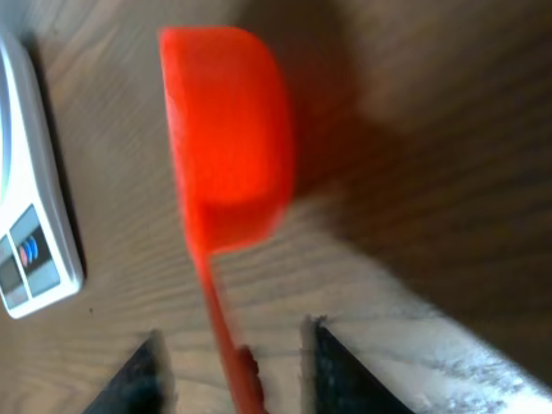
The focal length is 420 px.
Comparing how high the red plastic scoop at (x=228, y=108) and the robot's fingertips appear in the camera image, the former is higher.
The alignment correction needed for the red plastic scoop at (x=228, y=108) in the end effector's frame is 0 centimetres to the right and 5 centimetres up.
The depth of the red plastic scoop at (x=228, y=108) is 11 centimetres.
